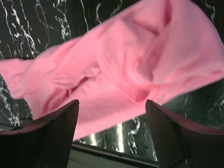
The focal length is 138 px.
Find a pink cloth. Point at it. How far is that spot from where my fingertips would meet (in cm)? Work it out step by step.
Where the fingertips would meet: at (111, 103), depth ≈ 14.9 cm
Pink cloth: at (115, 66), depth ≈ 23.5 cm
Ahead = object depth - fingertip depth = 23.5 - 14.9 = 8.6 cm
Right of the fingertips ≈ 0.6 cm
Down from the fingertips ≈ -5.2 cm
Total distance = √(ahead² + right² + down²) = √(8.6² + 0.6² + (-5.2)²) = 10.1 cm
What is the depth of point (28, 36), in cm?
29.9
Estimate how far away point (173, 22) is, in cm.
17.1
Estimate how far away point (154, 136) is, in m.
0.12
